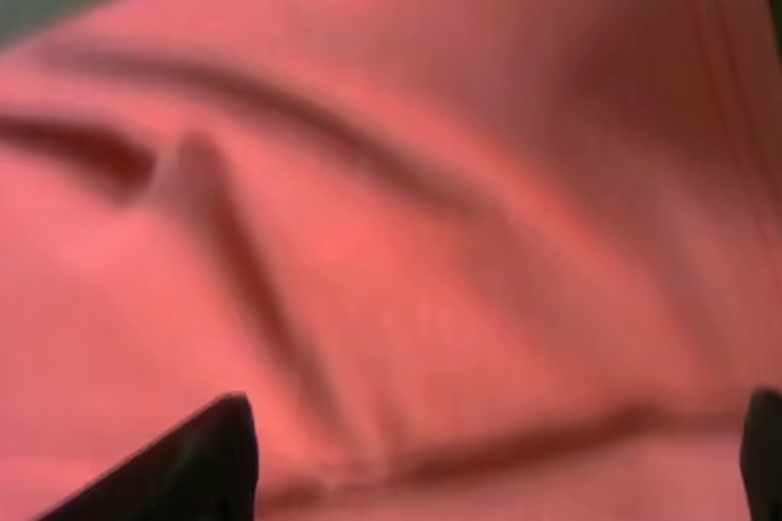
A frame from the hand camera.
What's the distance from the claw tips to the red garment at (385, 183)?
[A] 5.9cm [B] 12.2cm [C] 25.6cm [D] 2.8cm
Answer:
B
